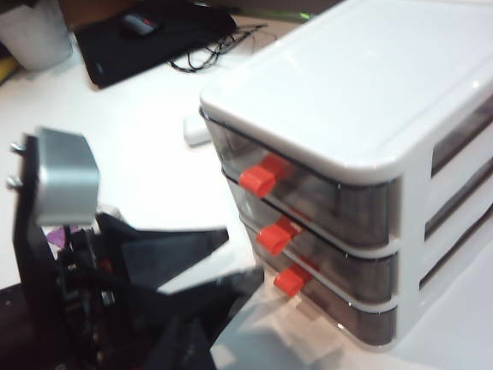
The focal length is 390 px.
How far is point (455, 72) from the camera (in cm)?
18.5
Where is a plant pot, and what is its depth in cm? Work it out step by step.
Location: (33, 33)
Endpoints: (19, 6), (39, 69)
Span in the image = sqrt((39 - 19)^2 + (69 - 6)^2) = 66 px
Real span: about 14.1 cm
Distance = focal length * real span / span in the image = 390 * 14.1 / 66 = 83.3 cm
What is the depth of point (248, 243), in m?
0.35
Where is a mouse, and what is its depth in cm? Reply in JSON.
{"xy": [134, 23], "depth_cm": 80.3}
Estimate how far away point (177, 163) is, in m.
0.47
